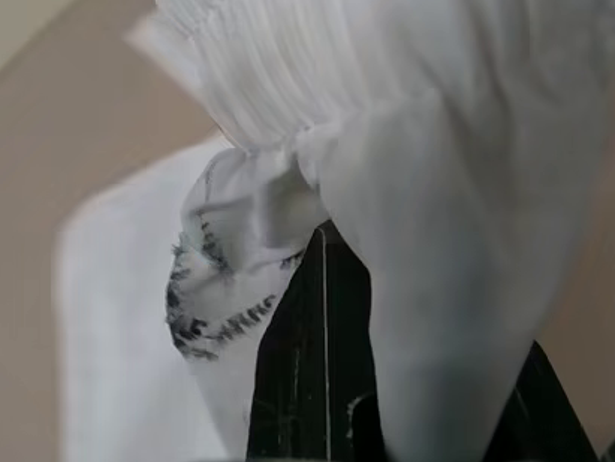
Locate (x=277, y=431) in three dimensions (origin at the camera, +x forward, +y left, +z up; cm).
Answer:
(6.2, 0.3, -2.1)

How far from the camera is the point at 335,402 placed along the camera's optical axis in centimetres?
6.2

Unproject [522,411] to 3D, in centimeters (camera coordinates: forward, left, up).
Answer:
(6.4, -2.3, -2.0)

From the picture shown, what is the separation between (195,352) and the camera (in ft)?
0.376

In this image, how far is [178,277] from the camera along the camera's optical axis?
115mm

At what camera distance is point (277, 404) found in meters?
0.065

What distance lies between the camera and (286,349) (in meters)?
0.070

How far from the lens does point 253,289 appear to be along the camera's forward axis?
0.345 feet

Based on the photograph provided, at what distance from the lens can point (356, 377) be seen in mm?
65

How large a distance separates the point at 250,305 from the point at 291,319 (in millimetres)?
33

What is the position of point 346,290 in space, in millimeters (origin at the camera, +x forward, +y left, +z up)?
(76, -5, -8)

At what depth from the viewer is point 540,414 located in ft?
0.209

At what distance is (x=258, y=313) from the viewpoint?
0.343 feet
